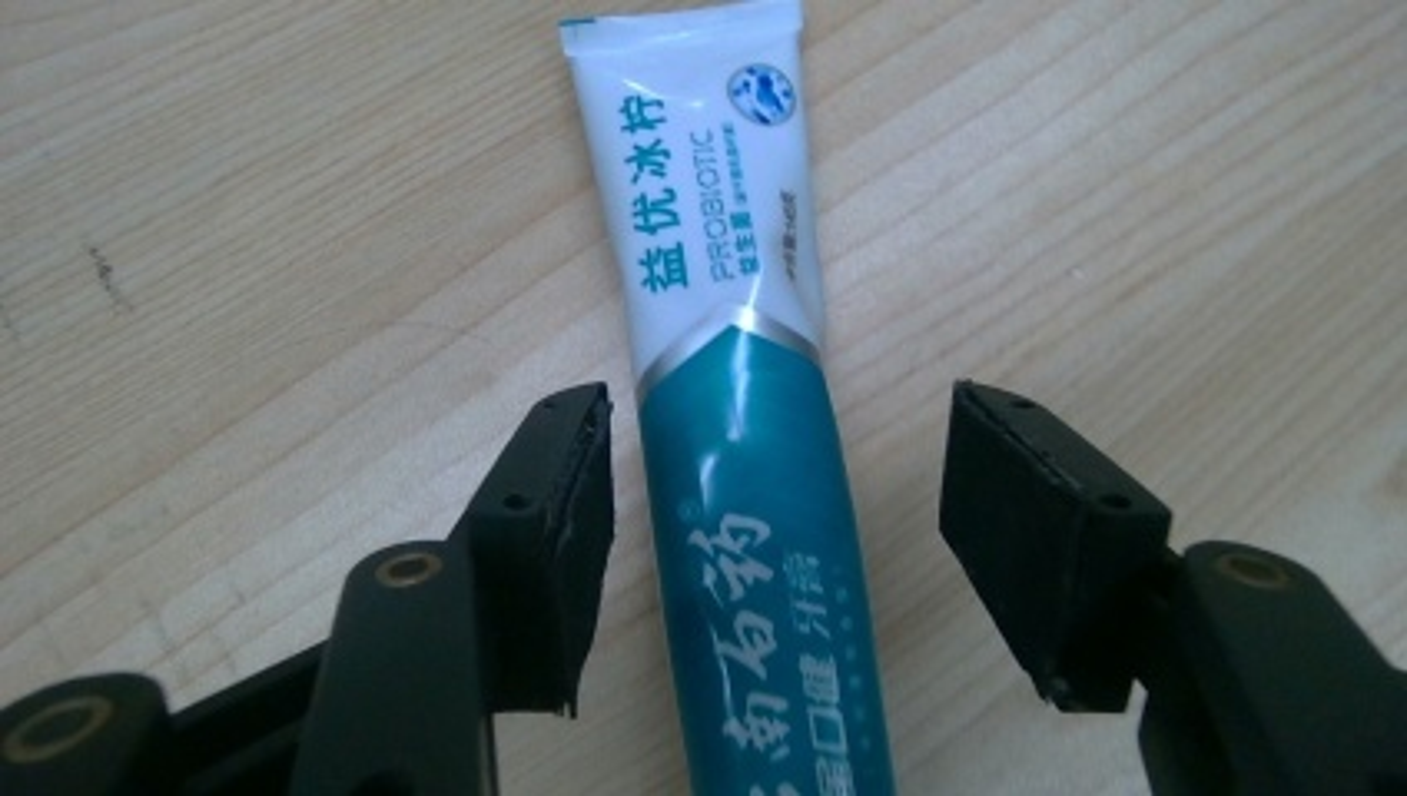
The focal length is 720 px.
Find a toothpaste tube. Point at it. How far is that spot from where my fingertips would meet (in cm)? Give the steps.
Where the fingertips would meet: at (769, 439), depth ≈ 11.2 cm
Toothpaste tube: at (685, 74), depth ≈ 12.9 cm
Ahead = object depth − fingertip depth = 12.9 − 11.2 = 1.7 cm
Right of the fingertips ≈ -1.3 cm
Down from the fingertips ≈ -6.5 cm
Distance = √(ahead² + right² + down²) = √(1.7² + (-1.3)² + (-6.5)²) = 6.8 cm
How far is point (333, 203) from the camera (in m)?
0.143
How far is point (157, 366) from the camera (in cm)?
14.0
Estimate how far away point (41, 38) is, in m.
0.148
